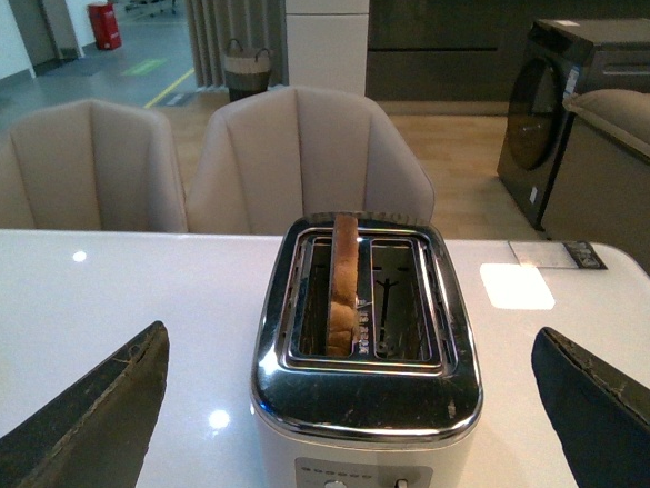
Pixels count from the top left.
Locate a light brown wholemeal bread slice with one point. Answer in JSON.
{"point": [341, 279]}
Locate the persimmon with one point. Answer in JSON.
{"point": null}
Can you see the white-and-chrome two-slot toaster? Answer in JSON.
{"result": true}
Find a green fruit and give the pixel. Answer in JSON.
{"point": null}
